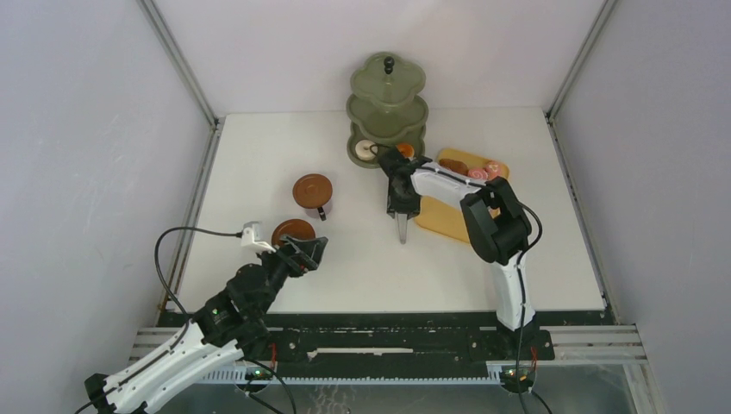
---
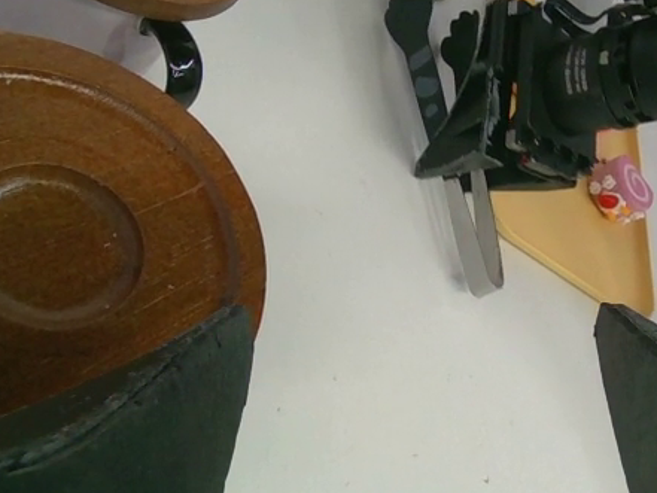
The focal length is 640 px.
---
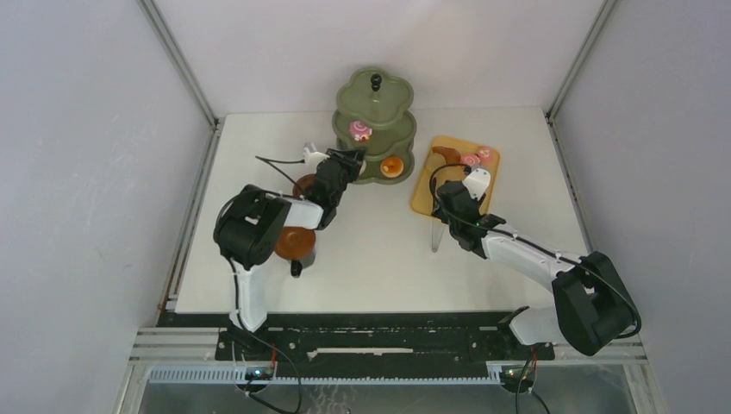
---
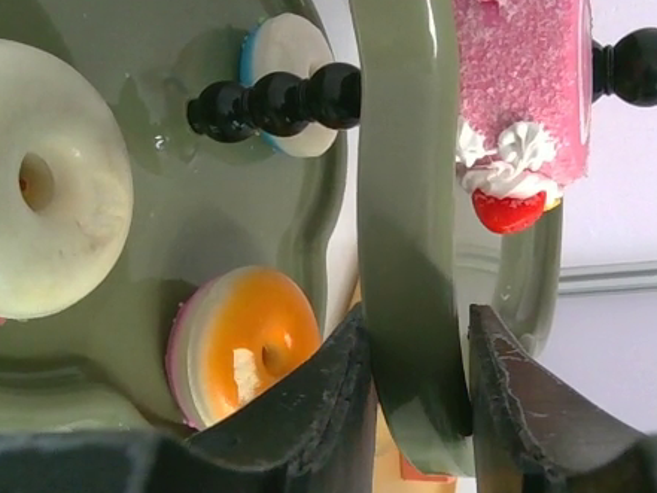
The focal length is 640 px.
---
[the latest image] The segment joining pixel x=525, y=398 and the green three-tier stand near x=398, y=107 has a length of 5.3 centimeters.
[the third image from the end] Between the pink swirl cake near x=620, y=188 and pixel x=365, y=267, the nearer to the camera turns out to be pixel x=365, y=267.
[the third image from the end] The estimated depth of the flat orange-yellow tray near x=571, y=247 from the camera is 51.8 centimeters.
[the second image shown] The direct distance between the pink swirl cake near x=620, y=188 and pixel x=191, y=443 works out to 53.4 centimeters.
